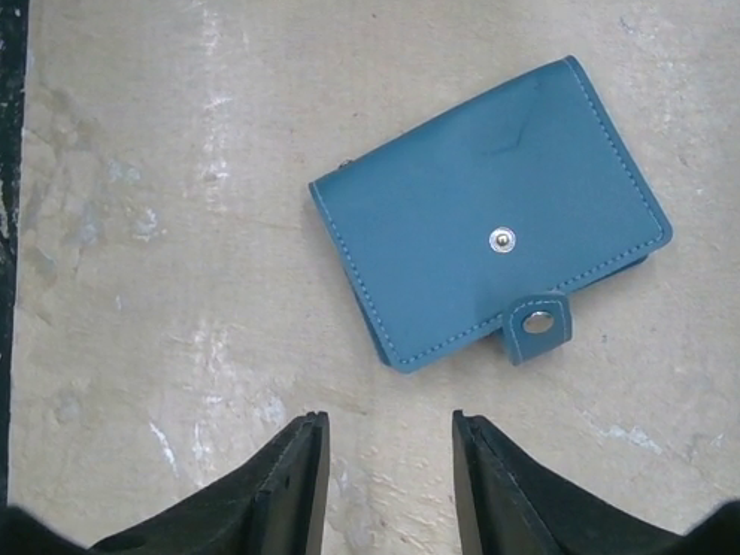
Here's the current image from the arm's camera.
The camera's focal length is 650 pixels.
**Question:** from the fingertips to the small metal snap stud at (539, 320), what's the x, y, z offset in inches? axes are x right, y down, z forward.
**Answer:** (1.9, -1.0, 2.7)

